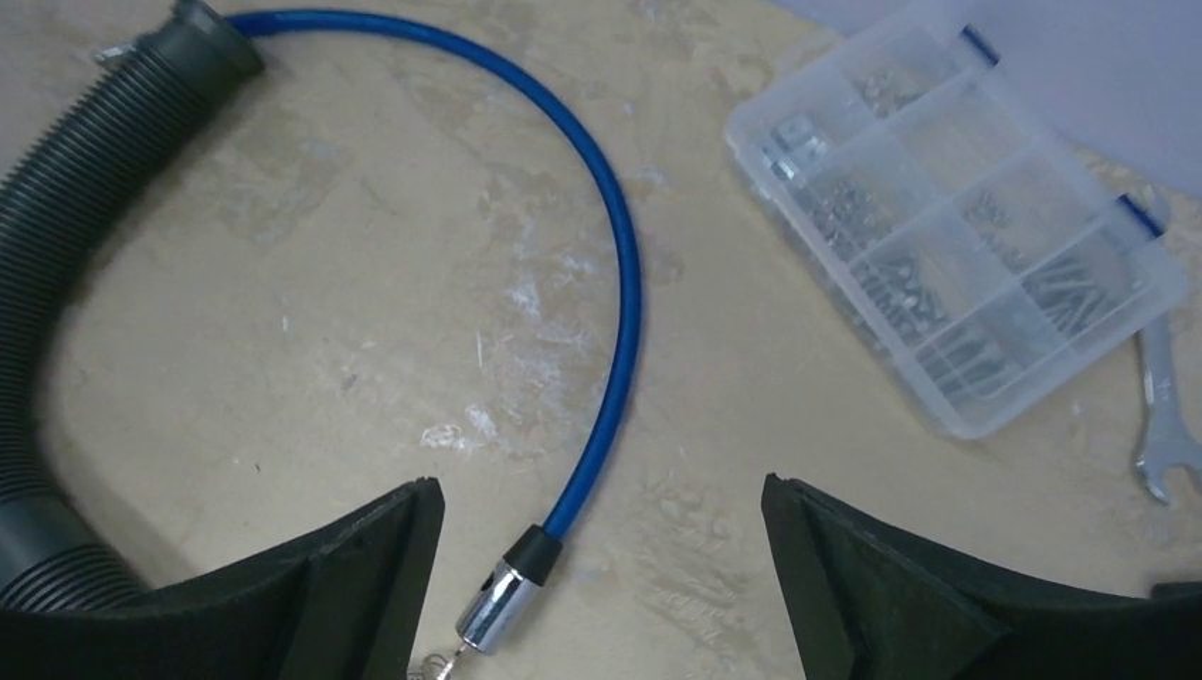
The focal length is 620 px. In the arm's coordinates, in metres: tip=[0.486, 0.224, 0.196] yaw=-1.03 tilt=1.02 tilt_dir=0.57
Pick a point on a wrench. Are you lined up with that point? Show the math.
Wrench: at (1170, 449)
Where the gripper would land if lowered straight down: (620, 514)
Error right in the picture ≈ 0.280 m
Error up in the picture ≈ 0.029 m
Picture right, in the arm's axes = (cos(yaw), sin(yaw)) = (cos(-1.03), sin(-1.03)) = (0.515, -0.857)
Picture up, in the arm's axes = (-sin(yaw), cos(yaw)) = (0.857, 0.515)
Move = error right × picture right + error up × picture up = 0.280 × (0.515, -0.857) + 0.029 × (0.857, 0.515) = (0.169, -0.225) m
New position = tip + move = (0.486, 0.224) + (0.169, -0.225) = (0.655, -0.001) m
Distance to move = √(0.169² + (-0.225)²) = 0.281 m
Lined up (within 0.02 m)? 0.281 ≥ 0.02, so no
